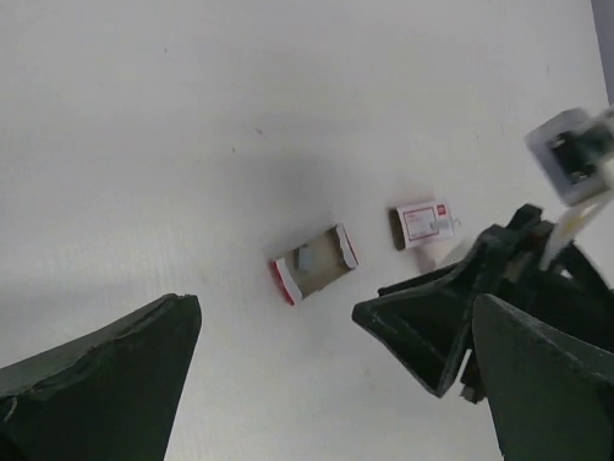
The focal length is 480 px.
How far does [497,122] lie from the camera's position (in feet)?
1.792

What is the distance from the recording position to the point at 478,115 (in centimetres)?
52.8

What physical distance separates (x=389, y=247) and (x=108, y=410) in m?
0.358

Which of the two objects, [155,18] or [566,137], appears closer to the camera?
[566,137]

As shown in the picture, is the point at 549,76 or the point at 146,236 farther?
the point at 549,76

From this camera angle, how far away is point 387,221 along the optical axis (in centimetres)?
43.6

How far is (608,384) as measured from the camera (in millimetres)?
75

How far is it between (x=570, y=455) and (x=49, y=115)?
0.319 meters

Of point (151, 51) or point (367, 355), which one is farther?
point (367, 355)

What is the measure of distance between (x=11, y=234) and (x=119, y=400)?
0.226 metres

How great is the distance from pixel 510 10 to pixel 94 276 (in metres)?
0.570

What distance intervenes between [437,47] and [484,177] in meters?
0.149

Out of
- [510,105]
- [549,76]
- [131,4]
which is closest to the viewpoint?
[131,4]

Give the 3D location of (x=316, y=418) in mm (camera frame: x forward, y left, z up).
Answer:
(371, -7, -148)

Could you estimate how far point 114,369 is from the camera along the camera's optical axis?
0.098 meters

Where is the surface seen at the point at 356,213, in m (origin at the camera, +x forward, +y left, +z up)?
(0.419, -0.044, 0.015)

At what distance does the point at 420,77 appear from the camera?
1.589ft

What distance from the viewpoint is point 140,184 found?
1.064 feet

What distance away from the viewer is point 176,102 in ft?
1.131

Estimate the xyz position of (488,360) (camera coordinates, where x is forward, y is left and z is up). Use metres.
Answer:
(0.129, -0.050, -0.036)

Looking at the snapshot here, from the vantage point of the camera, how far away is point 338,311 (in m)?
0.396

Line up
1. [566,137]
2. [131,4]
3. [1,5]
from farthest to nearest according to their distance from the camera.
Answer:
[131,4] > [1,5] > [566,137]

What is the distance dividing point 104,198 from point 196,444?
0.173 meters
